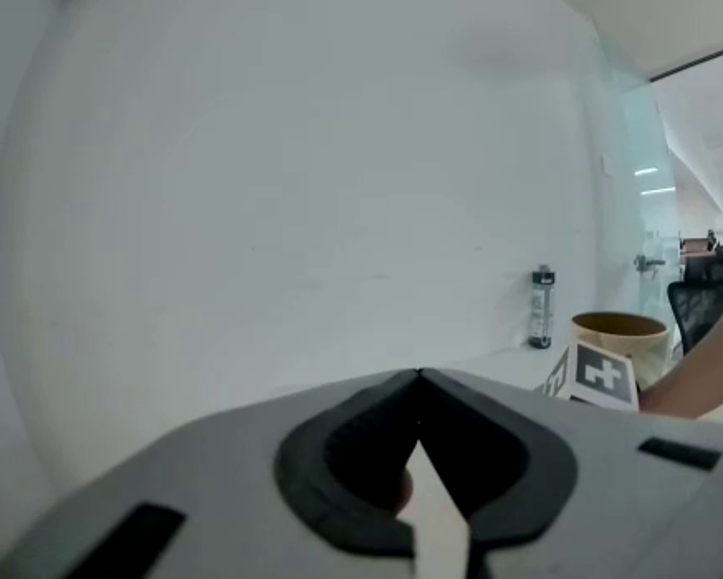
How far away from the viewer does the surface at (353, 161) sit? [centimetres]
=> 54.1cm
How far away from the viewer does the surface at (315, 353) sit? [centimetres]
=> 59.2cm
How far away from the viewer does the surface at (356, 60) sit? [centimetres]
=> 49.9cm
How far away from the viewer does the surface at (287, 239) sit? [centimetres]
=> 54.7cm
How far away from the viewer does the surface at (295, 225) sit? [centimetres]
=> 54.5cm
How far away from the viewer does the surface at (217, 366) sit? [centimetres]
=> 56.4cm
